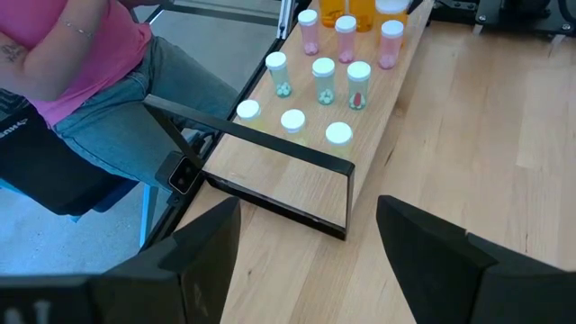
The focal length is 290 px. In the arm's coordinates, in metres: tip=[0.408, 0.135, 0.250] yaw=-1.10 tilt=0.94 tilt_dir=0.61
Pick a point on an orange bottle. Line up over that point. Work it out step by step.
Orange bottle: pixel (328, 16)
Going straight down, the gripper lands at: (340, 300)
Error right in the picture ≈ 0.021 m, ignoring height (the point only appears left of the landing spot because of the viewpoint)
Error up in the picture ≈ 0.402 m
Picture right, in the arm's axes = (cos(yaw), sin(yaw)) = (cos(-1.10), sin(-1.10)) = (0.454, -0.891)
Picture up, in the arm's axes = (-sin(yaw), cos(yaw)) = (0.891, 0.454)
Move = error right × picture right + error up × picture up = 0.021 × (0.454, -0.891) + 0.402 × (0.891, 0.454) = (0.368, 0.164) m
Target = tip + move = (0.408, 0.135) + (0.368, 0.164) = (0.776, 0.299) m
Length of the move = √(0.368² + 0.164²) = 0.403 m
Lined up to begin with (within 0.02 m)? 0.403 ≥ 0.02, so no
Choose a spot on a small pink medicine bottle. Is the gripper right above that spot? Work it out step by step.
Small pink medicine bottle: pixel (392, 27)
Going straight down, the gripper lands at: (340, 300)
Error right in the picture ≈ 0.096 m
Error up in the picture ≈ 0.294 m
Picture right, in the arm's axes = (cos(yaw), sin(yaw)) = (cos(-1.10), sin(-1.10)) = (0.454, -0.891)
Picture up, in the arm's axes = (-sin(yaw), cos(yaw)) = (0.891, 0.454)
Move = error right × picture right + error up × picture up = 0.096 × (0.454, -0.891) + 0.294 × (0.891, 0.454) = (0.306, 0.048) m
Target = tip + move = (0.408, 0.135) + (0.306, 0.048) = (0.714, 0.183) m
Length of the move = √(0.306² + 0.048²) = 0.310 m
Lined up (within 0.02 m)? 0.310 ≥ 0.02, so no
